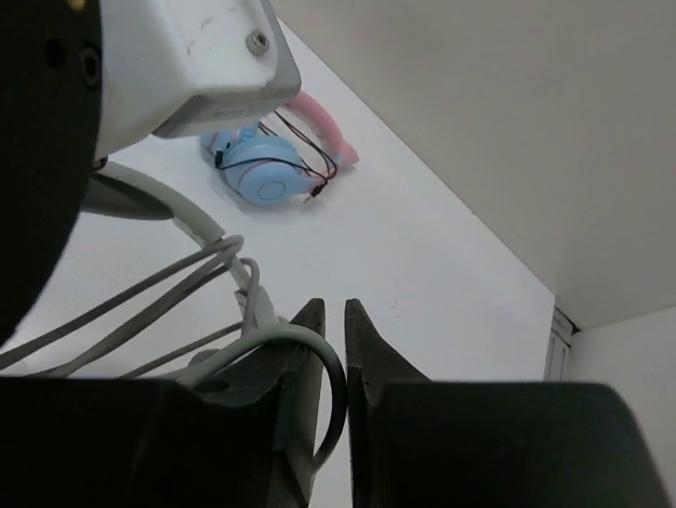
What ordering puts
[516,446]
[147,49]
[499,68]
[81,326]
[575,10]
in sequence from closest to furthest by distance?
[516,446]
[147,49]
[81,326]
[575,10]
[499,68]

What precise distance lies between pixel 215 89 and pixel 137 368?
351mm

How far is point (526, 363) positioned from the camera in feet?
2.226

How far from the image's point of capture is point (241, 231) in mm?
499

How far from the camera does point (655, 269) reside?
2.219 ft

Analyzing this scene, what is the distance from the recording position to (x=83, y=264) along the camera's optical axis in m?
0.395

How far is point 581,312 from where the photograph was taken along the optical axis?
802mm

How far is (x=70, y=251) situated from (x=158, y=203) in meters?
0.282

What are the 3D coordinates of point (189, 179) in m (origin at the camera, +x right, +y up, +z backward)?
(-0.170, 0.086, -0.489)

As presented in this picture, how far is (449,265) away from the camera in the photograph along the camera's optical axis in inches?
26.52

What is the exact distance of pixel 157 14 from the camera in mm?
90

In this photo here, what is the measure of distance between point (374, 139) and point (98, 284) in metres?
0.471

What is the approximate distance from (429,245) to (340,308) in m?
0.216

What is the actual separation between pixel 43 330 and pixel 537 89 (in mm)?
649

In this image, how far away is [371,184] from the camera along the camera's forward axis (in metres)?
0.653

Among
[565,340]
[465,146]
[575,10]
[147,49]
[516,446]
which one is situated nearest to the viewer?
[516,446]

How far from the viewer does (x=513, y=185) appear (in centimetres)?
70.2

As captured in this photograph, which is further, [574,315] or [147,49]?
[574,315]

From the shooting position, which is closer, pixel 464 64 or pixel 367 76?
pixel 464 64

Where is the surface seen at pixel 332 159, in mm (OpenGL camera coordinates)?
(-7, 130, -585)

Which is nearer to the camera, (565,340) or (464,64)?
(464,64)

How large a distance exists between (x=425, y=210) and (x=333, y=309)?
0.271m

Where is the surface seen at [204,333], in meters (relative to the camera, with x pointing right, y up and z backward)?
(-0.133, -0.079, -0.428)
